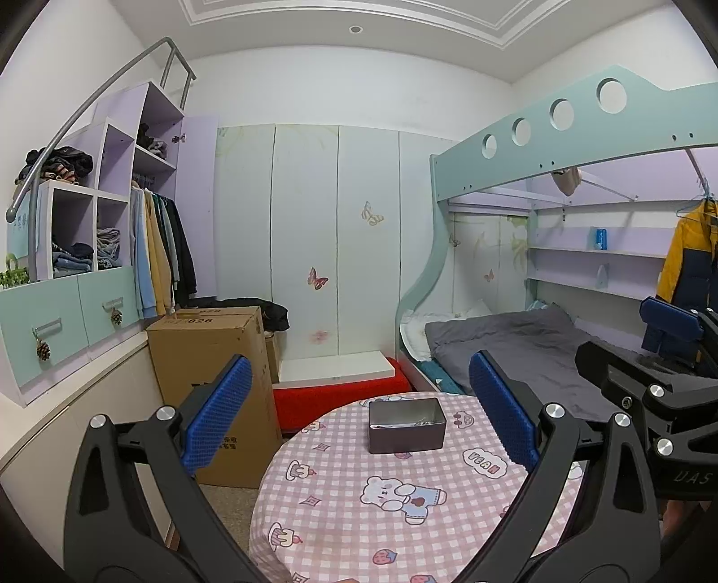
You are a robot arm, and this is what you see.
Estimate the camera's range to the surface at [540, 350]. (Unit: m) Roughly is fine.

1.20 m

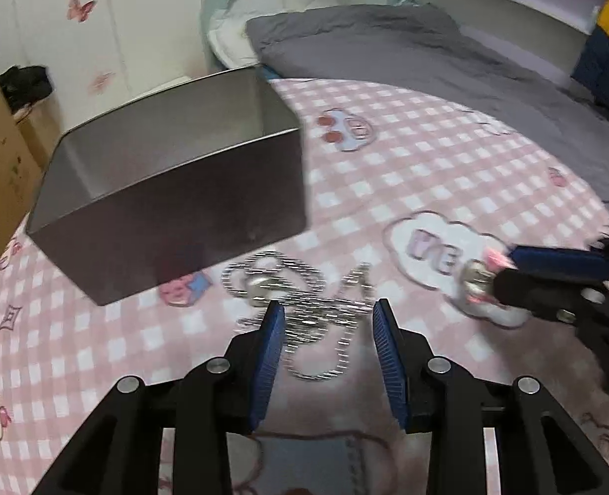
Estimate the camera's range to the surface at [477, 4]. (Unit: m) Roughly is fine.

0.98 m

